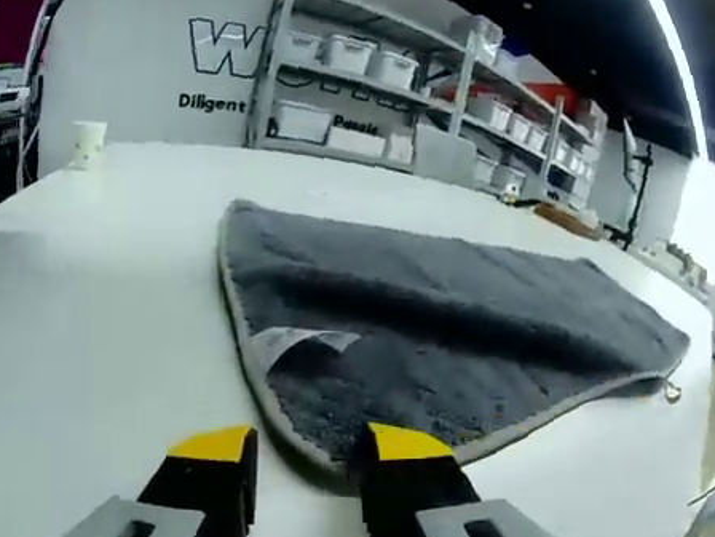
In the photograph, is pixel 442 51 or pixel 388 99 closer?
pixel 442 51

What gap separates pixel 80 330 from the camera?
0.443 feet

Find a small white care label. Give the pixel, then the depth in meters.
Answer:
(284, 341), 0.165 meters

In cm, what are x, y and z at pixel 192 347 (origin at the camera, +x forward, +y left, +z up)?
(15.5, 8.4, -4.1)

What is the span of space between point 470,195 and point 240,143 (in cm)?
200.4

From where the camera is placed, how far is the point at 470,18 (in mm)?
2316

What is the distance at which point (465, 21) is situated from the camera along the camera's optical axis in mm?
2370

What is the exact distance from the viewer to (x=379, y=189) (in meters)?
0.736

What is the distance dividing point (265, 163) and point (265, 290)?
2.073ft

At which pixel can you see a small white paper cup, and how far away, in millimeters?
(85, 143), 411 millimeters

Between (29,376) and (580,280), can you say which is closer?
(29,376)

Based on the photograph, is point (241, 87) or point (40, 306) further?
point (241, 87)

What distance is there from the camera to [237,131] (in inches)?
94.59

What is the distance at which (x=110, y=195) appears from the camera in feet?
1.117

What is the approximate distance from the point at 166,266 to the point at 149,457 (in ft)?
0.534

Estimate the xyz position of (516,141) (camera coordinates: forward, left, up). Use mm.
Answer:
(2953, -1627, 1253)

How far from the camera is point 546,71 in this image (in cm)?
360.6

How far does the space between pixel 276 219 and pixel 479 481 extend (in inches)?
12.05

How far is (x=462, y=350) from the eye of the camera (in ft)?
0.660

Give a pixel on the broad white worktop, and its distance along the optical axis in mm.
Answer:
(27, 312), 127 mm
